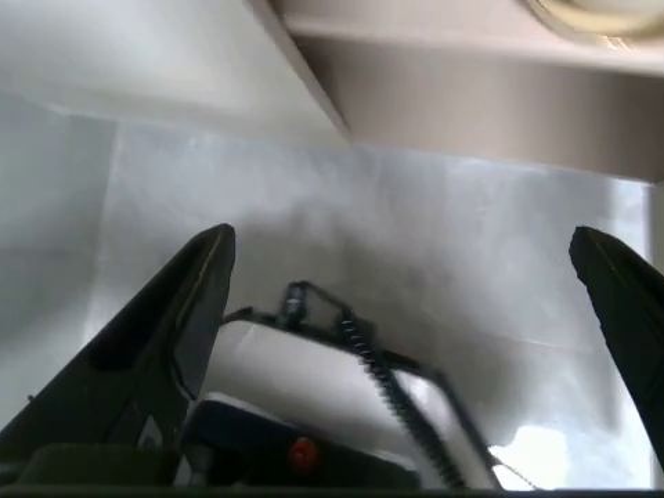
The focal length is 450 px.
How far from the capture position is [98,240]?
832 mm

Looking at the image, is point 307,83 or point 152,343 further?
point 307,83

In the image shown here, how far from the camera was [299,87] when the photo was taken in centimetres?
39.6

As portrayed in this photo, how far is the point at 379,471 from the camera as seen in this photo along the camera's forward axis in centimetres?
48.7

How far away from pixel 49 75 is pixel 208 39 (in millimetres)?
261

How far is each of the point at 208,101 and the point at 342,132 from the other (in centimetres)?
15.7

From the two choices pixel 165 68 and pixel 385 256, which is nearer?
pixel 165 68

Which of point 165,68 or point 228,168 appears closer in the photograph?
point 165,68

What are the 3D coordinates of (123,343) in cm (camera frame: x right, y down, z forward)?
(-3.9, 1.8, 8.9)

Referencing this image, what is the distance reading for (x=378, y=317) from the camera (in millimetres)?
730

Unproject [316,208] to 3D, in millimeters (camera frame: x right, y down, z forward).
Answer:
(-25, -68, 756)

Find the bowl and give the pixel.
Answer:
[610, 14]

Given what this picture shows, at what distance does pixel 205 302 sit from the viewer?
0.354 feet

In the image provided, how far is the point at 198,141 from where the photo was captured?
800 mm

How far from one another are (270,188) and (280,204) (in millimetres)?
31

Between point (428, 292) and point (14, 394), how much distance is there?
0.656 metres

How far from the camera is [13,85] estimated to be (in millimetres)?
559

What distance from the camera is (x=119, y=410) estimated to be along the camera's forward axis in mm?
77
